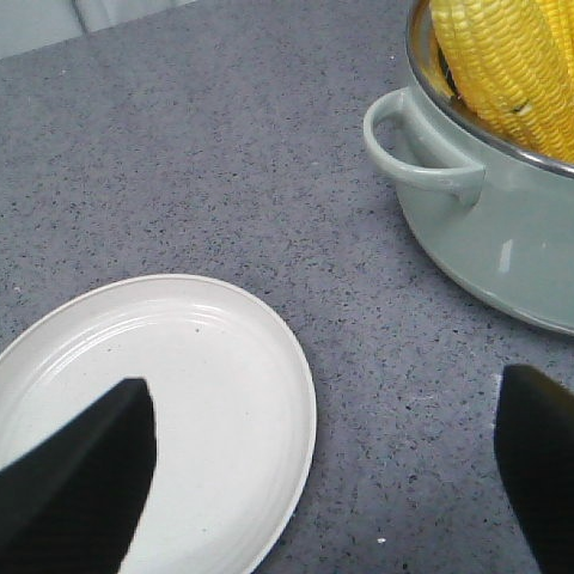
Taking leftward in the camera view as positive, is the sideways position of the corn minus that of the gripper positive or negative? negative
Which edge of the corn, right or left as the camera sees it, should a person grab to hold it at the end farthest from the gripper? right
